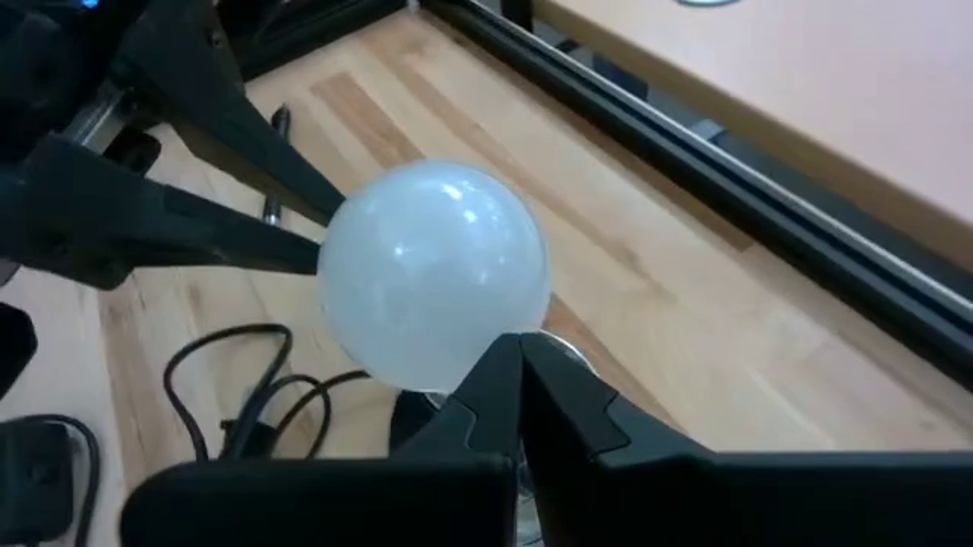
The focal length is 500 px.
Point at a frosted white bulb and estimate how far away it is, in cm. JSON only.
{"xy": [434, 272], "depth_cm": 11.6}
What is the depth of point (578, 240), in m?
0.284
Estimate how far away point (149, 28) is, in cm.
12.0
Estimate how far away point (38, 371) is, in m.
0.288
